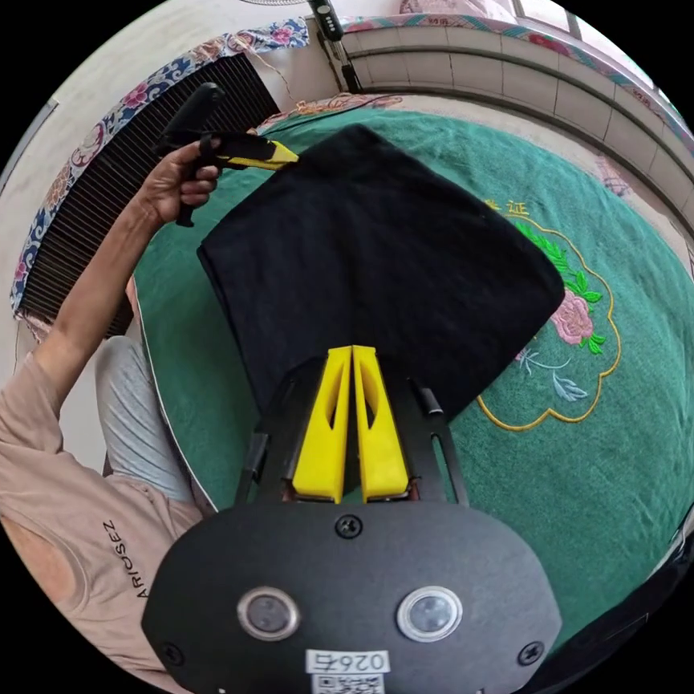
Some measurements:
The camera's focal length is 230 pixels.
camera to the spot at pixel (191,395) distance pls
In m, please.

From the lens, the spot at pixel (191,395) is about 0.642 meters away.

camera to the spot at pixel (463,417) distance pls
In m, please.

From the lens, the spot at pixel (463,417) is about 0.407 meters away.

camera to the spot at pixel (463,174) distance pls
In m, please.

From the lens, the spot at pixel (463,174) is about 0.606 meters away.

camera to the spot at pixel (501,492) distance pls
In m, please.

From the lens, the spot at pixel (501,492) is about 0.331 meters away.

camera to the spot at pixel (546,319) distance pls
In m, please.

From the lens, the spot at pixel (546,319) is about 0.387 meters away.

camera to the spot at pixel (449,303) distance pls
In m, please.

From the lens, the spot at pixel (449,303) is about 0.454 meters away.

